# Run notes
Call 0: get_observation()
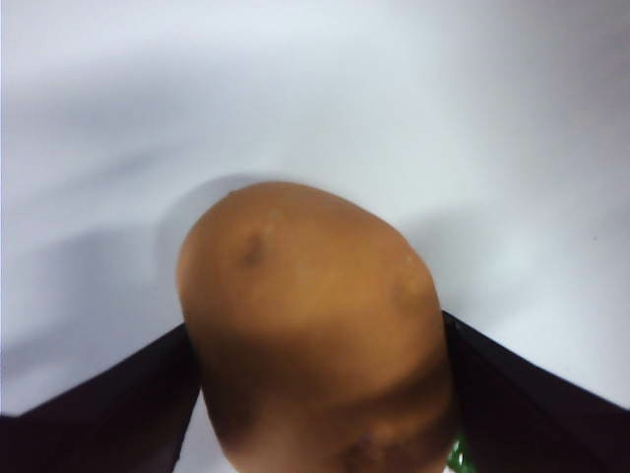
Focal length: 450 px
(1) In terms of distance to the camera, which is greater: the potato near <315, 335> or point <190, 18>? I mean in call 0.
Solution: Farther: point <190, 18>
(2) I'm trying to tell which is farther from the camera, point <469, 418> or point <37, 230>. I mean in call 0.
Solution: Farther: point <37, 230>
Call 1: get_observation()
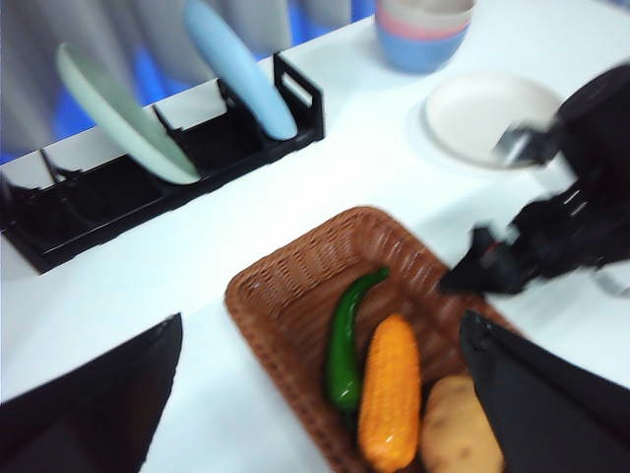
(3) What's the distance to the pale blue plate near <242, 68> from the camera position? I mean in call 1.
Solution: Somewhere near 47.7 cm.
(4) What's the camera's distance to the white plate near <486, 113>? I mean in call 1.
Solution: Somewhere near 66.8 cm.
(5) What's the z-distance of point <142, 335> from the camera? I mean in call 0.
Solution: I'd say 15.1 cm.
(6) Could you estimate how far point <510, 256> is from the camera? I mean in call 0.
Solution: It's roughly 16.0 cm from the lens.
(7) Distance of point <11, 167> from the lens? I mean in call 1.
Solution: 63.7 cm or so.
